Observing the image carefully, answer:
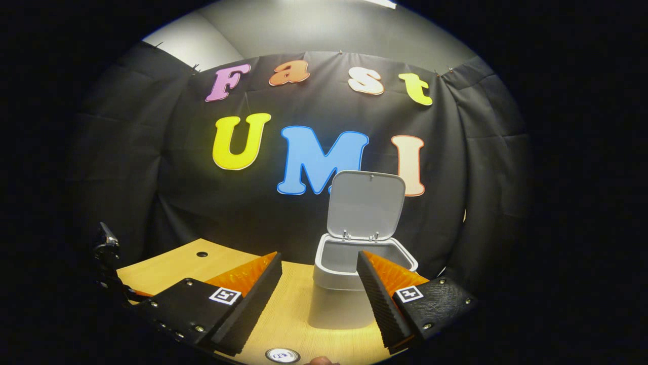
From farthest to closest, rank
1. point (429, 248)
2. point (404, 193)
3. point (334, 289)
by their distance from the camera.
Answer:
1. point (429, 248)
2. point (404, 193)
3. point (334, 289)

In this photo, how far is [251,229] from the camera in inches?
24.88

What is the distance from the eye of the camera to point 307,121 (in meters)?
0.62

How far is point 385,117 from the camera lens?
619 mm

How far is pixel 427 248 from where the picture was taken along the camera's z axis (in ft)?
2.00

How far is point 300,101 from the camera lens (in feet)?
2.03

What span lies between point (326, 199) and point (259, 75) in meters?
0.79

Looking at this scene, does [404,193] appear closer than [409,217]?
Yes

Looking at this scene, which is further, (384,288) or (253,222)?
(253,222)

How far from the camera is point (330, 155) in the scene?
24.39 inches

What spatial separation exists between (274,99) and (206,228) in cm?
76.4

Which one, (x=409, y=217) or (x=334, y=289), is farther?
(x=409, y=217)

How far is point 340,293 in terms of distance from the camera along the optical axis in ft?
0.75

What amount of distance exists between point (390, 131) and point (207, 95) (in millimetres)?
977

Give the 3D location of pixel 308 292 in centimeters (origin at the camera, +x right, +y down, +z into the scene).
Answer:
(-4.0, 41.1, 43.7)

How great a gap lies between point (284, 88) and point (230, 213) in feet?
2.29

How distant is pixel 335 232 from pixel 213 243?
2.045ft

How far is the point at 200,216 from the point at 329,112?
81.2 cm

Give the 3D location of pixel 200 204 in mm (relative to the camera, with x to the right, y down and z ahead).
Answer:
(-570, 94, 608)

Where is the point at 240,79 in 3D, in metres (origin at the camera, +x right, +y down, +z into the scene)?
(-0.425, -0.649, 0.593)

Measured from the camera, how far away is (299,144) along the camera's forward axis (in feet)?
2.02

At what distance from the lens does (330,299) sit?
23.2 cm

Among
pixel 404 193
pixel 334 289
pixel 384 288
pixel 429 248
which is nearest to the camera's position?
pixel 384 288
